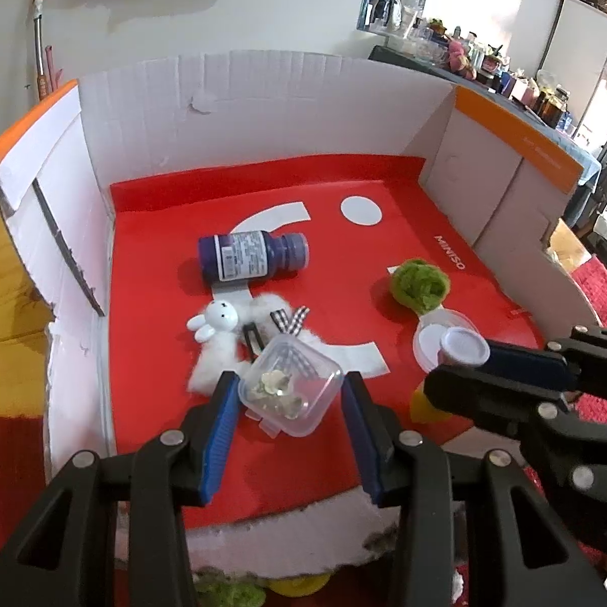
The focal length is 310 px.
- Looking from the camera, on which side of the green fuzzy ball would you fail to find the white plush rabbit, left or right?
1) left 2) right
- 2) right
- With a barrier placed midway between the green fuzzy ball and the dark blue bottle located at <252, 256>, which side of it in the image, right or left, would the arm reach to grab the green fuzzy ball?
1) right 2) left
- 1) right
